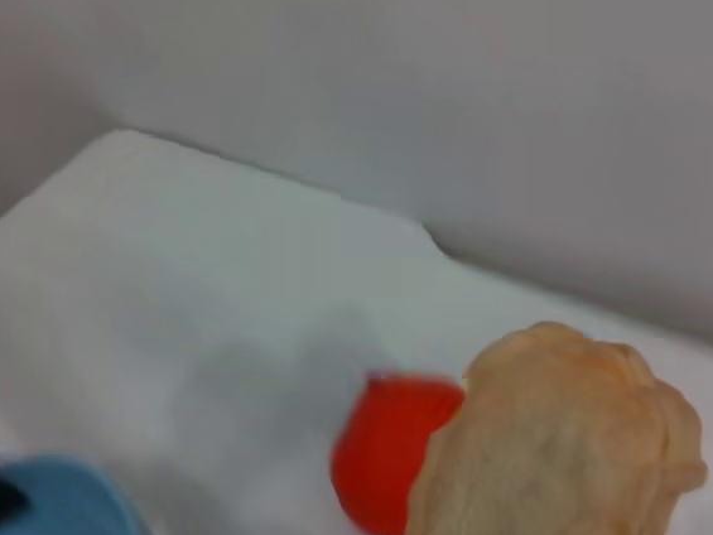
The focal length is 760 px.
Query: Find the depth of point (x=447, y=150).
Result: Approximately 49.1 cm.
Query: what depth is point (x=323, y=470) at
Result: Approximately 42.5 cm.
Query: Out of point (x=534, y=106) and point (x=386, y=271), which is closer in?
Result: Point (x=534, y=106).
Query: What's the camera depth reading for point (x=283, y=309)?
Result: Approximately 52.4 cm.
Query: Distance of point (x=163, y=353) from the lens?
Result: Approximately 52.5 cm.
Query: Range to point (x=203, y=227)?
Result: Approximately 61.5 cm.
